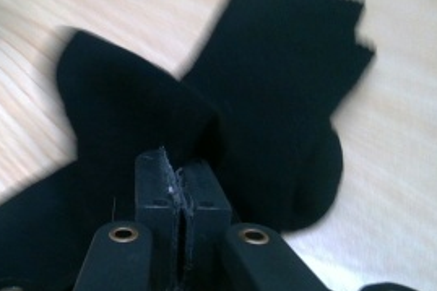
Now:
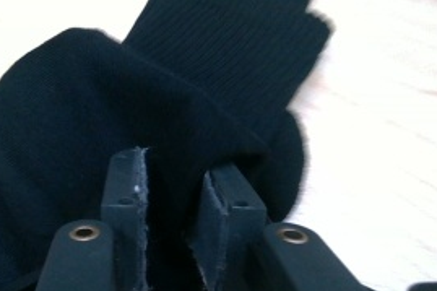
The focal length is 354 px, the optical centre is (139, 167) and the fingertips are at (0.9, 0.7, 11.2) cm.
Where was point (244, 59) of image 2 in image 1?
[289, 78]
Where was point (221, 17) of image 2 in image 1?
[271, 42]
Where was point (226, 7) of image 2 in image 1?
[275, 33]
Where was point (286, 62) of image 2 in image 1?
[328, 81]
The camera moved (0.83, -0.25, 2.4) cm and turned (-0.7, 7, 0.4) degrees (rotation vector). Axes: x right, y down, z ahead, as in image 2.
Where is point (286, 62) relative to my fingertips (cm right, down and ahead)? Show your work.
Same point in image 1: (328, 81)
Lens distortion: too large to triangulate
Depth: about 14.4 cm
Right of the camera = (x - centre x) * depth / focal length = (286 - 139) * 14.4 / 354 = 6.0 cm
Down from the camera = (y - centre y) * depth / focal length = (62 - 167) * 14.4 / 354 = -4.3 cm
Offset = (right, down, depth) - fingertips = (6.0, -4.3, 14.4) - (0.9, 0.7, 11.2) = (5.1, -5.0, 3.2) cm
Would the fingertips close on that exact spot? no
